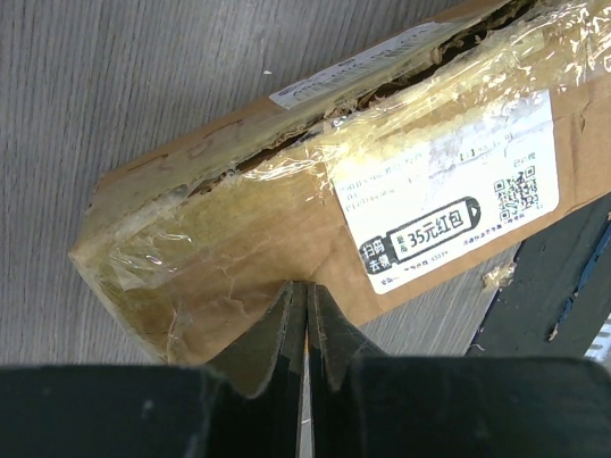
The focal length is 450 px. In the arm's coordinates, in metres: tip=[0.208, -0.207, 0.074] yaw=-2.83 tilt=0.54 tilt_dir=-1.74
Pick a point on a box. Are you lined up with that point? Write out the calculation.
Box: pixel (371, 180)
Where the gripper would land: (265, 221)
Offset right in the picture: about 0.022 m
Offset up in the picture: about 0.038 m
Picture right, in the arm's axes = (cos(yaw), sin(yaw)) = (cos(-2.83), sin(-2.83)) = (-0.952, -0.307)
Picture up, in the arm's axes = (-sin(yaw), cos(yaw)) = (0.307, -0.952)
Move = offset right * picture right + offset up * picture up = 0.022 * (-0.952, -0.307) + 0.038 * (0.307, -0.952) = (-0.009, -0.043) m
Goal = tip + move = (0.208, -0.207) + (-0.009, -0.043) = (0.199, -0.250) m
Length of the move = sqrt((-0.009)^2 + (-0.043)^2) = 0.044 m
Lined up (within 0.02 m)? 0.044 >= 0.02, so no
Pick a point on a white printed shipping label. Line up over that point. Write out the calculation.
White printed shipping label: pixel (429, 205)
Where the gripper would land: (265, 221)
Offset right in the picture: about 0.043 m
Offset up in the picture: about 0.028 m
Picture right, in the arm's axes = (cos(yaw), sin(yaw)) = (cos(-2.83), sin(-2.83)) = (-0.952, -0.307)
Picture up, in the arm's axes = (-sin(yaw), cos(yaw)) = (0.307, -0.952)
Move = offset right * picture right + offset up * picture up = 0.043 * (-0.952, -0.307) + 0.028 * (0.307, -0.952) = (-0.032, -0.040) m
Goal = tip + move = (0.208, -0.207) + (-0.032, -0.040) = (0.176, -0.247) m
Length of the move = sqrt((-0.032)^2 + (-0.040)^2) = 0.051 m
Lined up before the move (within 0.02 m)? 0.051 >= 0.02, so no
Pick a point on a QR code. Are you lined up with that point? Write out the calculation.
QR code: pixel (515, 191)
Where the gripper would land: (265, 221)
Offset right in the picture: about 0.074 m
Offset up in the picture: about 0.031 m
Picture right, in the arm's axes = (cos(yaw), sin(yaw)) = (cos(-2.83), sin(-2.83)) = (-0.952, -0.307)
Picture up, in the arm's axes = (-sin(yaw), cos(yaw)) = (0.307, -0.952)
Move = offset right * picture right + offset up * picture up = 0.074 * (-0.952, -0.307) + 0.031 * (0.307, -0.952) = (-0.061, -0.052) m
Goal = tip + move = (0.208, -0.207) + (-0.061, -0.052) = (0.147, -0.259) m
Length of the move = sqrt((-0.061)^2 + (-0.052)^2) = 0.080 m
Lined up (within 0.02 m)? 0.080 >= 0.02, so no
